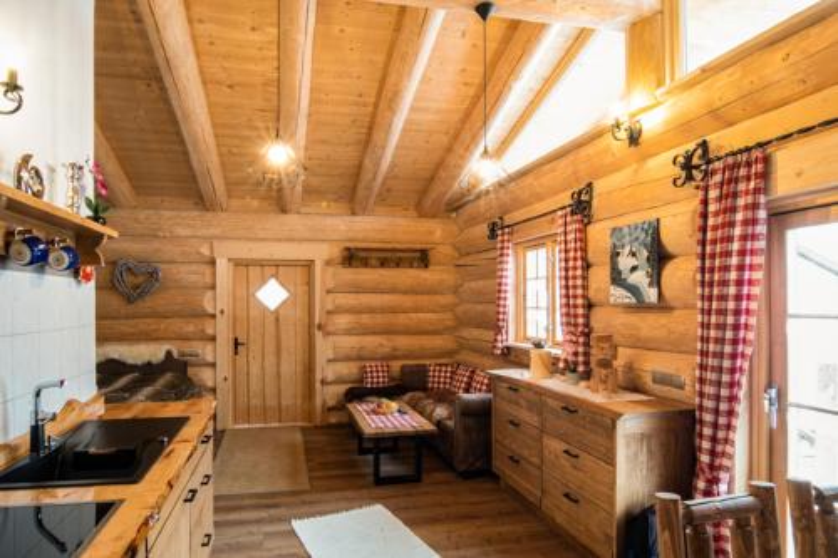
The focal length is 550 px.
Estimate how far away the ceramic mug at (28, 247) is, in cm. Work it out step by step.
Edges: (8, 247), (49, 247)
True span: about 15.7 cm
Span in the image = 49 - 8 = 41 px
Depth = focal length * true span / span in the image = 550 * 15.7 / 41 = 210.6 cm
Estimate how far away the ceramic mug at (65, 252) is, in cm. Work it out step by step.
Edges: (63, 239), (63, 271)
True span: about 14.1 cm
Span in the image = 271 - 239 = 32 px
Depth = focal length * true span / span in the image = 550 * 14.1 / 32 = 242.3 cm
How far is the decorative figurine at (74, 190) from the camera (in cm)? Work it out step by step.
Edges: (75, 162), (75, 213)
True span: about 24.3 cm
Span in the image = 213 - 162 = 51 px
Depth = focal length * true span / span in the image = 550 * 24.3 / 51 = 262.1 cm
